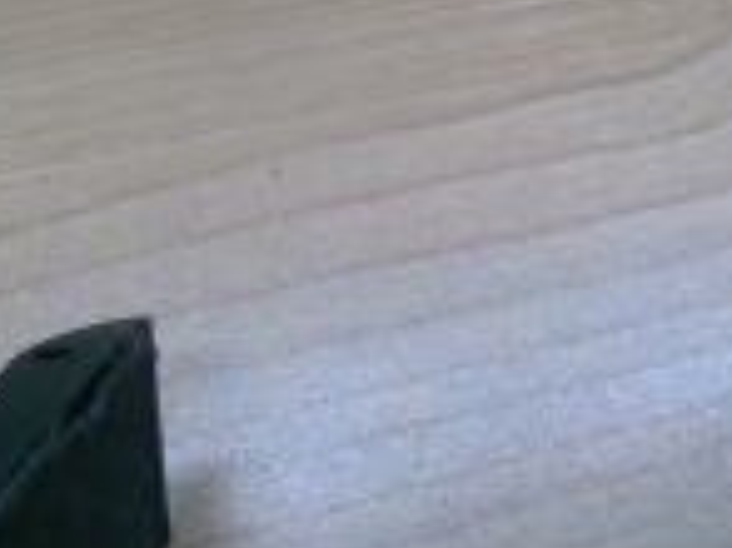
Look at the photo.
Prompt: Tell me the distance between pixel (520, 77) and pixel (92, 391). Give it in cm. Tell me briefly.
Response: The real-world distance between pixel (520, 77) and pixel (92, 391) is approximately 7.5 centimetres.

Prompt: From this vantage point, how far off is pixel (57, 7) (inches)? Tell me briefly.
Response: Relative to the camera, pixel (57, 7) sits at a depth of 5.6 inches.

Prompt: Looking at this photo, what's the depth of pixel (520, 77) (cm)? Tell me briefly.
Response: Along the camera's viewing axis, pixel (520, 77) is 13.4 centimetres out.

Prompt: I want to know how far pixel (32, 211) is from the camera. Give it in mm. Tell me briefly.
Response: Seen from the camera, pixel (32, 211) lies at a depth of 125 millimetres.

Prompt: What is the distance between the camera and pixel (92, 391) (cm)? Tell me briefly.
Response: Pixel (92, 391) lies at roughly 7.9 centimetres from the camera.

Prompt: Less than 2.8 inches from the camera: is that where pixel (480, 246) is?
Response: no

